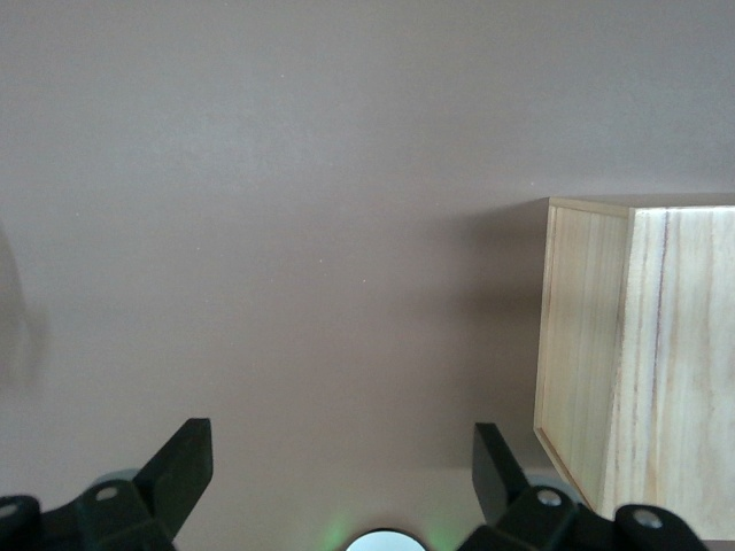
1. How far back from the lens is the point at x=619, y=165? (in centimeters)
58.2 cm
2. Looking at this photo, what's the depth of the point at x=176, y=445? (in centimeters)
12.9 cm
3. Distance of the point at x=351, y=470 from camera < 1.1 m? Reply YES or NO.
YES
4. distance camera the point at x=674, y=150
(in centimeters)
57.7 cm
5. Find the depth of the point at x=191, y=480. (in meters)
0.134 m
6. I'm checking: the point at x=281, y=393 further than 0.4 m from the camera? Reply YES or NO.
YES
